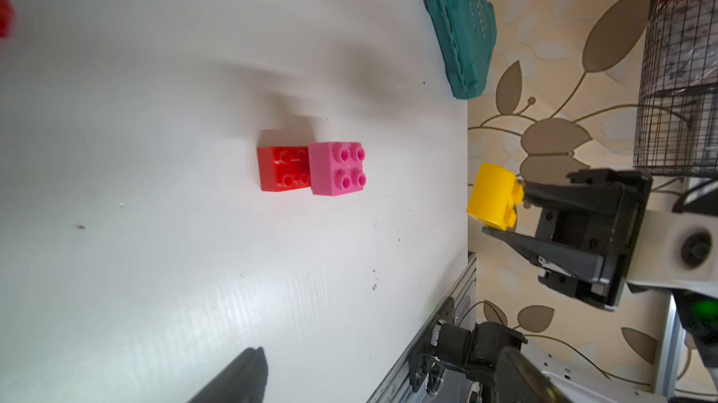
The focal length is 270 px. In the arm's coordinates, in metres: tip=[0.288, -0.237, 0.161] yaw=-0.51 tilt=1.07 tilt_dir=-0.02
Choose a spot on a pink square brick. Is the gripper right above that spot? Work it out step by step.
Pink square brick: pixel (338, 177)
Spot straight below the gripper: (185, 288)
Error right in the image: about 0.053 m
Error up in the image: about 0.065 m
Image right, in the arm's axes = (cos(yaw), sin(yaw)) = (cos(-0.51), sin(-0.51)) = (0.873, -0.488)
Image up, in the arm's axes = (-sin(yaw), cos(yaw)) = (0.488, 0.873)
Move = error right * image right + error up * image up = 0.053 * (0.873, -0.488) + 0.065 * (0.488, 0.873) = (0.078, 0.031) m
Target = tip + move = (0.288, -0.237) + (0.078, 0.031) = (0.366, -0.206) m
Length of the move = sqrt(0.078^2 + 0.031^2) = 0.084 m
Lined up (within 0.02 m)? 0.084 >= 0.02, so no
